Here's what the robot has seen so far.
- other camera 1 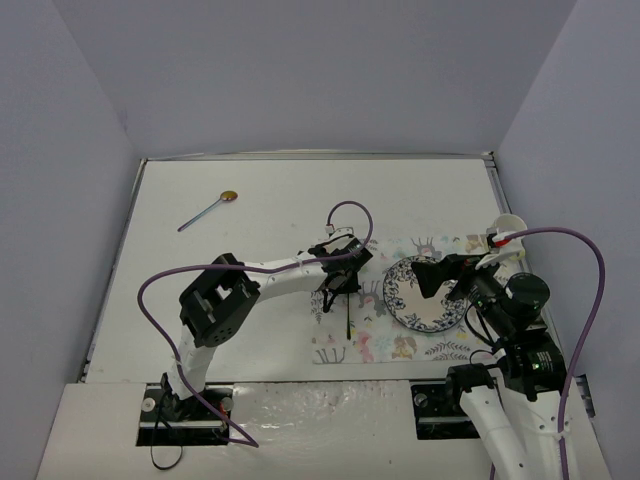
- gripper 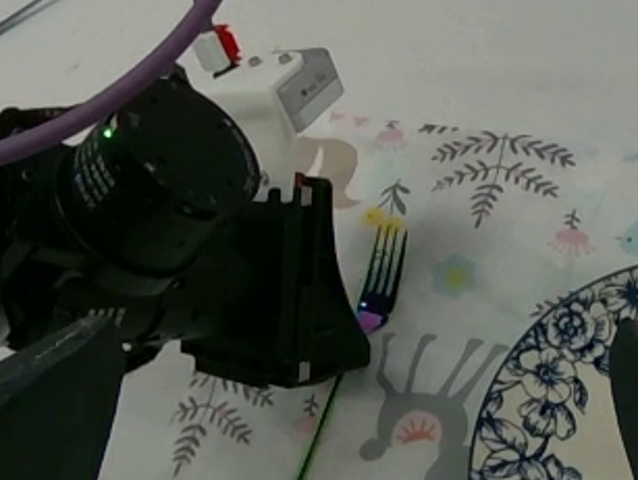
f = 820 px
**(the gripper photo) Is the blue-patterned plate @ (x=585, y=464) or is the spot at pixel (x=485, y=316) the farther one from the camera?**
Probably the spot at pixel (x=485, y=316).

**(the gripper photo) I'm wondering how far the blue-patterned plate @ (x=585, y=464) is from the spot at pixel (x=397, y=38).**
Around 318 mm.

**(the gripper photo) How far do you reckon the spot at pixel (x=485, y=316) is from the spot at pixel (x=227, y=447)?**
It's about 161 mm.

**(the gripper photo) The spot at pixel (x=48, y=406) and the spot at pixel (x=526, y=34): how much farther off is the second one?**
Something like 410 mm.

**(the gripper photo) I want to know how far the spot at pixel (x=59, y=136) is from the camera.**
It's roughly 254 mm from the lens.

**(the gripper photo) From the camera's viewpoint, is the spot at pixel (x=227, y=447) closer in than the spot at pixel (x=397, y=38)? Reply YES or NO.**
YES

